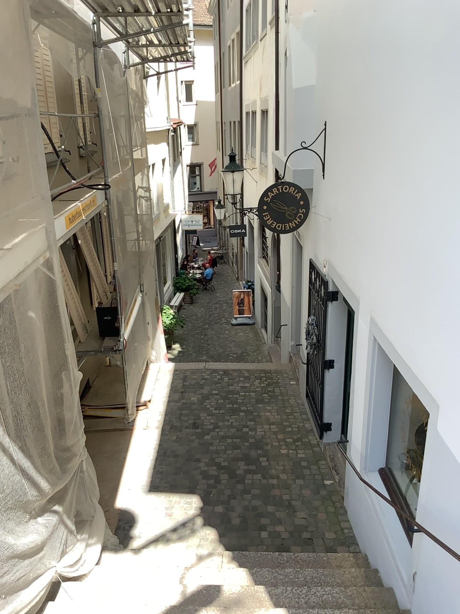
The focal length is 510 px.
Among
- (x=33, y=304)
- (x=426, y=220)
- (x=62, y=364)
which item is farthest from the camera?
(x=62, y=364)

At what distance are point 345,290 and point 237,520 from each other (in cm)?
241

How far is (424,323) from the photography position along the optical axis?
114 inches

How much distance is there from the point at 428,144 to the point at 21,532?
3.04 meters

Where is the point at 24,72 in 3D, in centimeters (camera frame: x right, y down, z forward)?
(-115, -130, 285)

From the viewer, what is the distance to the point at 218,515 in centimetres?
493

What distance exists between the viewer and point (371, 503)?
4238mm

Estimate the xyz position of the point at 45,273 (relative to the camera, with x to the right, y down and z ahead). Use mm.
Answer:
(-1226, -210, 3379)

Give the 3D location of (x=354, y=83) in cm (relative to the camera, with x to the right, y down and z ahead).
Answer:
(100, -179, 414)

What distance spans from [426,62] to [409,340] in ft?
5.10

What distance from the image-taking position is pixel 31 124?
2.99 metres

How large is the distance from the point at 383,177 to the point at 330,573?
3.00m

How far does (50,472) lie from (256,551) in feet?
6.63

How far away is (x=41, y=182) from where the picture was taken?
3219mm

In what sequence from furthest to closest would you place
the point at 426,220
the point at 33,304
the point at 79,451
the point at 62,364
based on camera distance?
1. the point at 79,451
2. the point at 62,364
3. the point at 33,304
4. the point at 426,220

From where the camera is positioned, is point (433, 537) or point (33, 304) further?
point (33, 304)

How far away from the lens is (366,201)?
389cm

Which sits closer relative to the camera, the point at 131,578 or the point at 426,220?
the point at 426,220

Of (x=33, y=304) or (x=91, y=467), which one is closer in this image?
(x=33, y=304)

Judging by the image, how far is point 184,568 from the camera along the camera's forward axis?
4.01 metres

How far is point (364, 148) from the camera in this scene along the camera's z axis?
391 cm

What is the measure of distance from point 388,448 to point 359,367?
730 mm

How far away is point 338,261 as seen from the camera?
5.00 m
